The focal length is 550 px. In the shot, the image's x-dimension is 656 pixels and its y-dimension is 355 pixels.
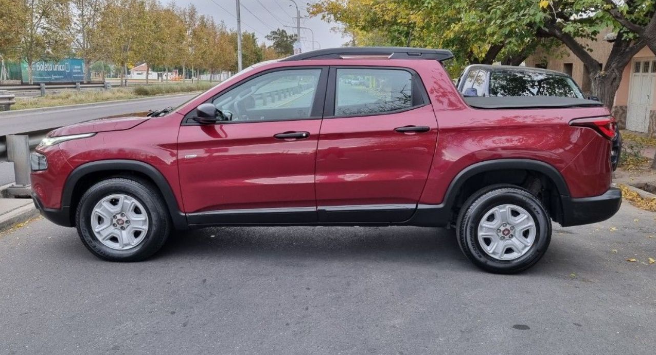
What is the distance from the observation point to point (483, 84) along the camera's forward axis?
877 cm

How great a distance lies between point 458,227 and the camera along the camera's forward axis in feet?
15.2

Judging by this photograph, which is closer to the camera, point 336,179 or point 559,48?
point 336,179

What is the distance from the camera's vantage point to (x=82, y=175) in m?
4.68

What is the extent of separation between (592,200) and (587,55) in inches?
315

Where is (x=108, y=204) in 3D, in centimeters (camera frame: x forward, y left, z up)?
(476, 190, -24)

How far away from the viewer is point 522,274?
4.63 meters

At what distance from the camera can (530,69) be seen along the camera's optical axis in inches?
363

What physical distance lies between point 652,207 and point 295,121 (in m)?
5.68

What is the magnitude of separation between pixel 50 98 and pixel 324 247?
28344 mm

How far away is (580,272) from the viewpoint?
4683 millimetres

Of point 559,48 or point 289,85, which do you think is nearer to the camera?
point 289,85

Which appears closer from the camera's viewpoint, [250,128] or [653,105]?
[250,128]

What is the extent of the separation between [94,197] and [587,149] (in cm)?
415

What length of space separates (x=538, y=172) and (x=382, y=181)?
52.7 inches

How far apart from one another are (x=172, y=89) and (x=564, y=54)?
1295 inches

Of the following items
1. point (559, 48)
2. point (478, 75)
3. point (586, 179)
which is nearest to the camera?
point (586, 179)

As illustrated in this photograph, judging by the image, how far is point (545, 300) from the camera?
4.07m

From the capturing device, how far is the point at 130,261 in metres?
4.86

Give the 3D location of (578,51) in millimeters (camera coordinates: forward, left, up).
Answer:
(11285, -5146, 2583)

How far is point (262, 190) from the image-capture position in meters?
4.63

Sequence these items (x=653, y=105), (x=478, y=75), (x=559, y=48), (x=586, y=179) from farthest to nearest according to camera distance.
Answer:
(x=559, y=48), (x=653, y=105), (x=478, y=75), (x=586, y=179)

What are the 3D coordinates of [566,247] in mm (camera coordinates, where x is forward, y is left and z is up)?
(5413, -2356, -691)
